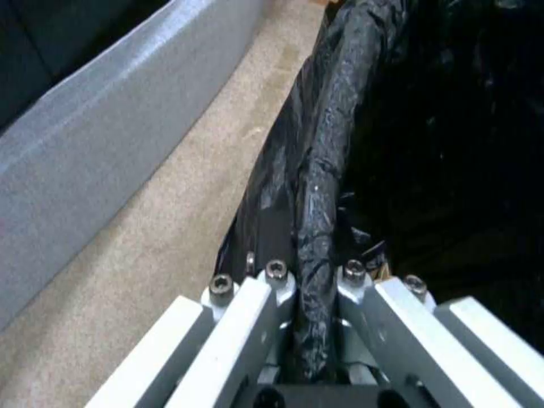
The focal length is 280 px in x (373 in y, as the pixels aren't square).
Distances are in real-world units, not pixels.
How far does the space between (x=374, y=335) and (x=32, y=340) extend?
488 millimetres

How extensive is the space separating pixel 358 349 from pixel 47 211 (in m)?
0.430

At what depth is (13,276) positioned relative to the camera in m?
0.361

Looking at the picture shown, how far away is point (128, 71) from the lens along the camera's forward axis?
392 mm

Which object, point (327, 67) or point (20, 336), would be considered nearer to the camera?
point (327, 67)

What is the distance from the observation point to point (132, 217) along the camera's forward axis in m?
0.479

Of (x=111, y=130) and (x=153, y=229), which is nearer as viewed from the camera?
(x=111, y=130)

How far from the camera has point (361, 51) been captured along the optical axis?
4.52 inches

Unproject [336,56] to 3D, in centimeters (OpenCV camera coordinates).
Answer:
(2.7, -4.6, 11.6)

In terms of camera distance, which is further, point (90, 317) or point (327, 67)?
point (90, 317)

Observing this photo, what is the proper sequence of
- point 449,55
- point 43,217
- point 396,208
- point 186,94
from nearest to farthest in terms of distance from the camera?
point 449,55 → point 396,208 → point 43,217 → point 186,94

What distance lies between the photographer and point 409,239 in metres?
0.252

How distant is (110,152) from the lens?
1.364 ft

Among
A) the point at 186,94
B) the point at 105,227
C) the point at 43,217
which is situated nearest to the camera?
the point at 43,217

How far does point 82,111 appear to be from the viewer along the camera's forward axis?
354mm

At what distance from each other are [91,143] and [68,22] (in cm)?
11.4

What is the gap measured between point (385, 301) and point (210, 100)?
0.585 metres

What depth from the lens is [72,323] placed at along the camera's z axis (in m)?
0.396

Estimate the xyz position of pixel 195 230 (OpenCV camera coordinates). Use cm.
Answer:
(-13.2, 3.6, 47.5)

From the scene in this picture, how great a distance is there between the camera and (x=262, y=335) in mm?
79

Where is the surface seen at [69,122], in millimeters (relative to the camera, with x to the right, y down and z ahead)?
(-257, -76, 345)

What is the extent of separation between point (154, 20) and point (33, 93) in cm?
18.6

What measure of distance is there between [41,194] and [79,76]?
0.409ft
